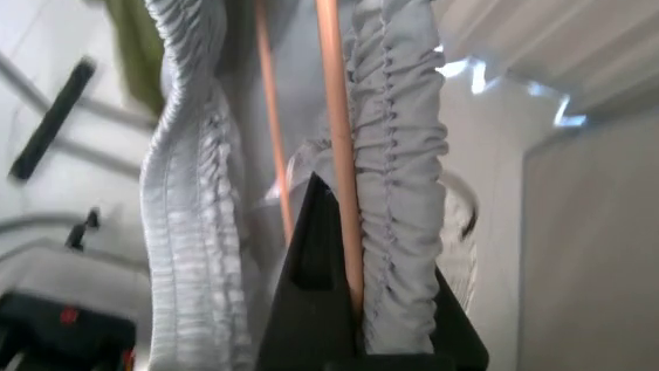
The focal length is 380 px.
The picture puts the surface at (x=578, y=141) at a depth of 1.327 metres.
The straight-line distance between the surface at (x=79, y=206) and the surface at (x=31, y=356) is 0.447 metres.
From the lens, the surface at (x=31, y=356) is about 0.709 metres away.
